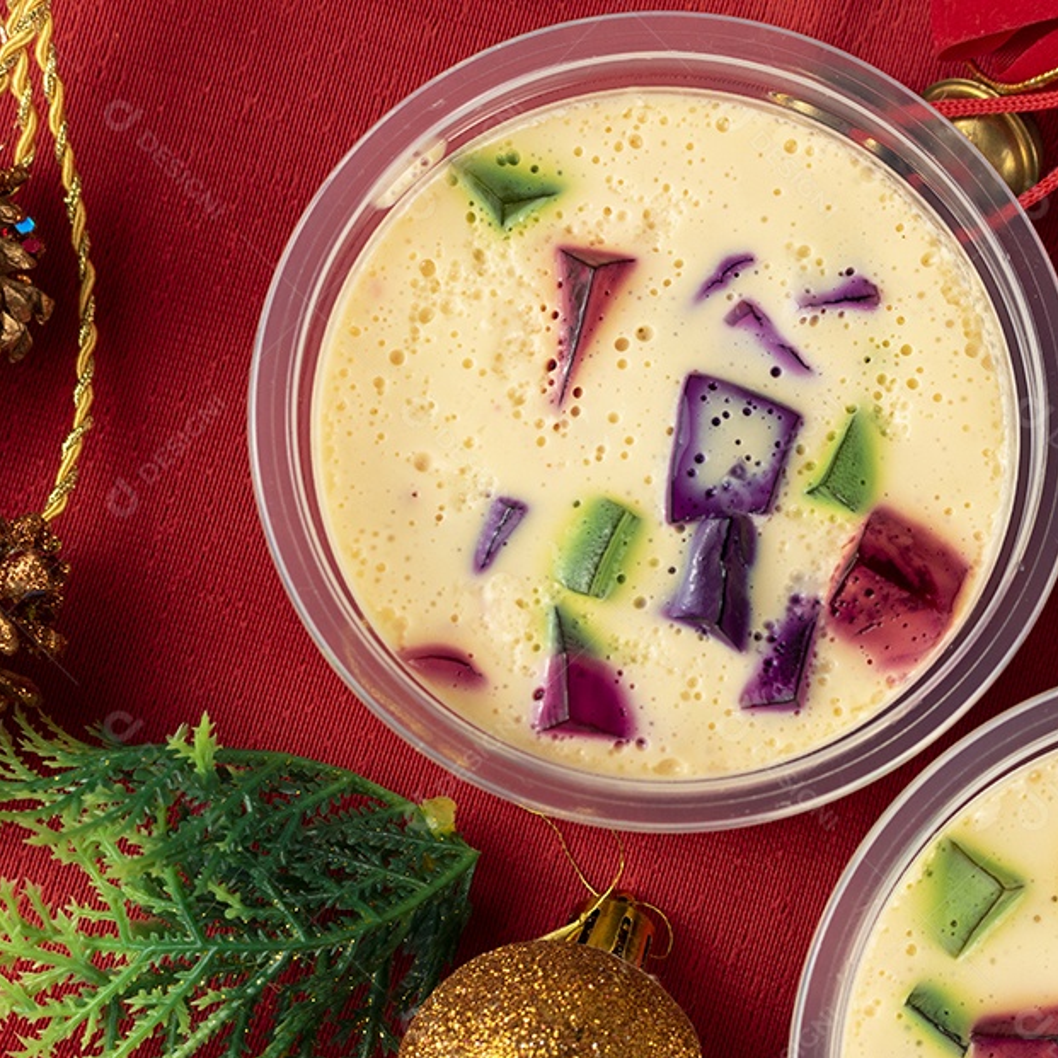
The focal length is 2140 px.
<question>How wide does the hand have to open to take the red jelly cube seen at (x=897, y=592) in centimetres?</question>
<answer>That'd be about 2.0 centimeters.</answer>
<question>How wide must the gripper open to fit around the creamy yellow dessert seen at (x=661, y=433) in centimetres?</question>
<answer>9.2 centimeters</answer>
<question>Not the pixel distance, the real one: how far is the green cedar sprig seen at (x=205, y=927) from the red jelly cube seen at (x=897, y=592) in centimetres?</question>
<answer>10.0 centimeters or so.</answer>
